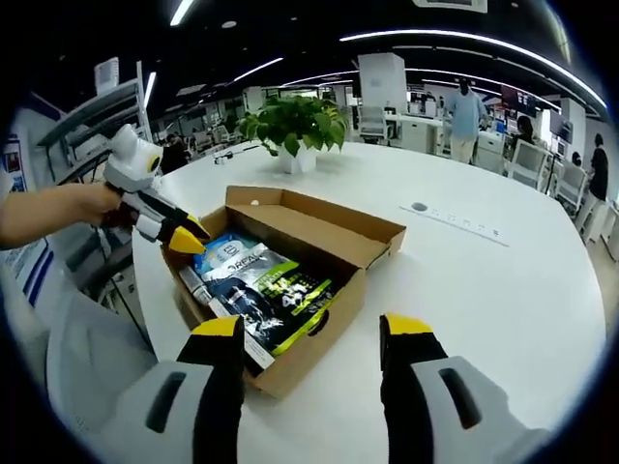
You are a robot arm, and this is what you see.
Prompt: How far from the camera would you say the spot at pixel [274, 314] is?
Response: 196 mm

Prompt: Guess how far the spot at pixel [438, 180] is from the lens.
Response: 576 mm

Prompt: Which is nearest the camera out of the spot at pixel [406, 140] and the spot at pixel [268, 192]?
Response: the spot at pixel [268, 192]

